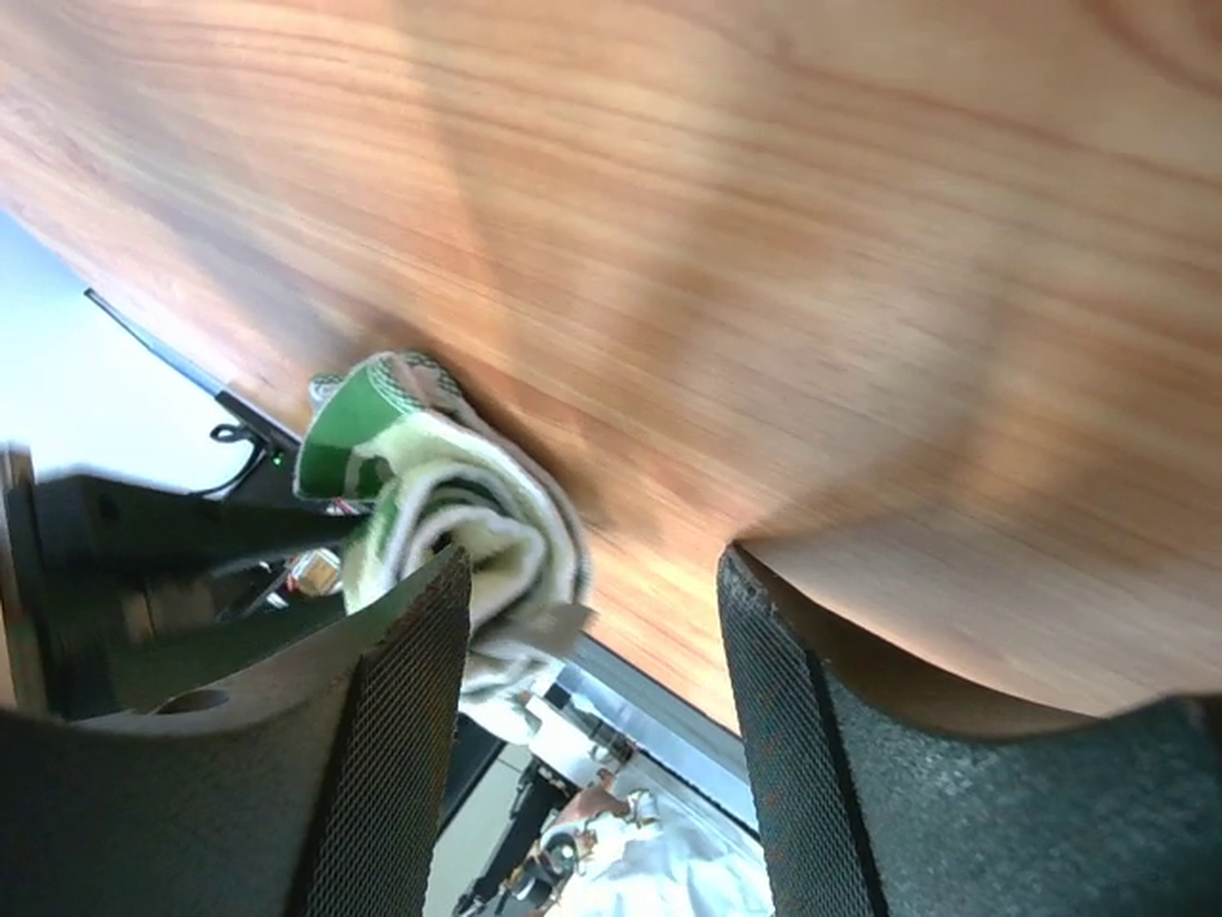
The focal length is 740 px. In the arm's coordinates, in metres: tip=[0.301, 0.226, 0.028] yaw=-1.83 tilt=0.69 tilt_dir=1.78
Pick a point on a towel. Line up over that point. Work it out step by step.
Towel: pixel (396, 444)
Going straight down, the gripper lands at: (643, 495)
Error right in the image ≈ -0.058 m
Error up in the image ≈ -0.018 m (measured in the arm's xy plane; from this camera angle, the point appears above the landing spot)
Image right, in the arm's axes = (cos(yaw), sin(yaw)) = (cos(-1.83), sin(-1.83)) = (-0.256, -0.967)
Image up, in the arm's axes = (-sin(yaw), cos(yaw)) = (0.967, -0.256)
Move = error right × image right + error up × image up = -0.058 × (-0.256, -0.967) + (-0.018) × (0.967, -0.256) = (-0.003, 0.061) m
New position = tip + move = (0.301, 0.226) + (-0.003, 0.061) = (0.298, 0.287) m
Distance to move = √((-0.003)² + 0.061²) = 0.061 m
Already lined up (within 0.02 m)? 0.061 ≥ 0.02, so no
